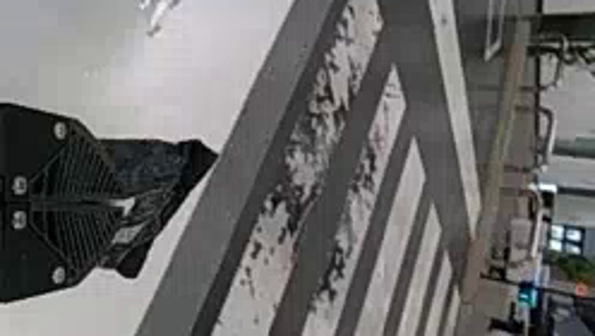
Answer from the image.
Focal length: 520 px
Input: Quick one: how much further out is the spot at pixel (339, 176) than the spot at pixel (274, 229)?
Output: 0.55m
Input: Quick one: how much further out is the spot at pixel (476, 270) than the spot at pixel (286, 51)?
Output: 4.38m
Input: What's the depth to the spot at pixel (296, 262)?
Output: 2.37m
